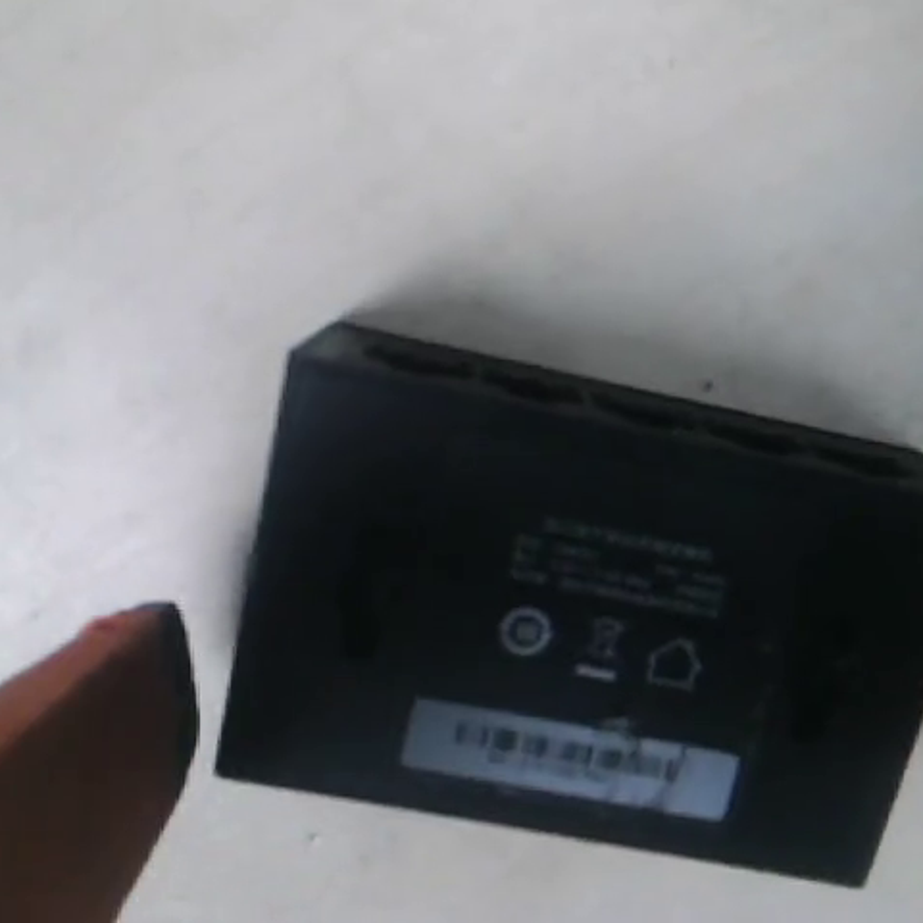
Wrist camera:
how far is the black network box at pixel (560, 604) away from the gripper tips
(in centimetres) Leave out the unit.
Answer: 1.6
